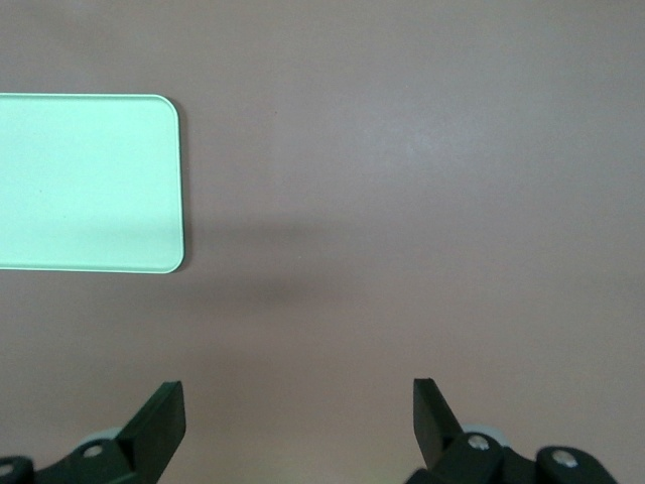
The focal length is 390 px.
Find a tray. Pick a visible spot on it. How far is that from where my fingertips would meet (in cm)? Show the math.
Where the fingertips would meet: pixel (299, 385), depth ≈ 16.4 cm
Tray: pixel (91, 170), depth ≈ 58.9 cm
Forward = object depth - fingertip depth = 58.9 - 16.4 = 42.5 cm
Right of the fingertips ≈ -34.5 cm
Down from the fingertips ≈ -17.0 cm
Total distance = √(forward² + right² + down²) = √(42.5² + (-34.5)² + (-17.0)²) = 57.3 cm
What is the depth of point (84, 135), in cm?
58.1
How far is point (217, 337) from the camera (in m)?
0.628
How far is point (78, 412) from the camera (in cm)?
66.2
